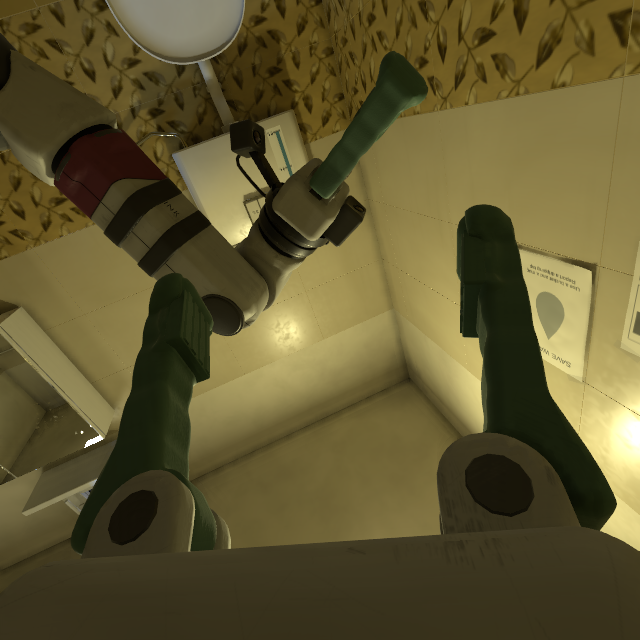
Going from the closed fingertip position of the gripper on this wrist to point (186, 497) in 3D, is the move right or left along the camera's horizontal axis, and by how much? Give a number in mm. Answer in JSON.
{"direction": "left", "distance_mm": 27}

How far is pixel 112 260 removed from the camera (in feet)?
4.07

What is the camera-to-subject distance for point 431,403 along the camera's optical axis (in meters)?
1.73

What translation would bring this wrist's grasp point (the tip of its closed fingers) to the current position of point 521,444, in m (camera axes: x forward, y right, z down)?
(-0.079, 0.032, 0.039)

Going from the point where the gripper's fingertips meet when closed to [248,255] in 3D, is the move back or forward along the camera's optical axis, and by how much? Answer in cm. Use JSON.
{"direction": "forward", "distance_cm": 18.3}

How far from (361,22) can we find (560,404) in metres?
1.14

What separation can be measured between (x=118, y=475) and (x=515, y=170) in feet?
2.60

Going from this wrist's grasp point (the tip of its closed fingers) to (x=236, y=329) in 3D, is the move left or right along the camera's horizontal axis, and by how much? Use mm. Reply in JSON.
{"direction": "left", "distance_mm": 74}

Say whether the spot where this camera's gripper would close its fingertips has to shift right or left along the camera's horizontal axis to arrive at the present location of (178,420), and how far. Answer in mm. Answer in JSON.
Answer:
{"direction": "left", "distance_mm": 40}

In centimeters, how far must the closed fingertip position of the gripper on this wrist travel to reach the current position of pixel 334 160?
13.6

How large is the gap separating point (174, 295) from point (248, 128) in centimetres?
22.8

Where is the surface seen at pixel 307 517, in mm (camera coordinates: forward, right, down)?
(1437, -53, 840)

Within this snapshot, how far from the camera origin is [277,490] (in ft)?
5.21

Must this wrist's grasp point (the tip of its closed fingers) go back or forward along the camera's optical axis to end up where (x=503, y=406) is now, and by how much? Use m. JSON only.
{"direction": "back", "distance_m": 0.071}

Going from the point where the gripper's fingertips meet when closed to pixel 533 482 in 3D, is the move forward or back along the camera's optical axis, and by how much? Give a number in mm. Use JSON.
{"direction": "back", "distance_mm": 84}

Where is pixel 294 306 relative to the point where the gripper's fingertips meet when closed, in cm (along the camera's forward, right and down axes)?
(139.7, -11.6, -4.2)

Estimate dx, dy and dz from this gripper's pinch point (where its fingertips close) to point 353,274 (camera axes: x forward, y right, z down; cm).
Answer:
(141.3, 15.3, -18.9)

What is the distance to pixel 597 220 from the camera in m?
0.55

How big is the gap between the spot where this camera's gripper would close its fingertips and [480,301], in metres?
0.06

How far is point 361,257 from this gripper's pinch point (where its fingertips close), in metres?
1.42
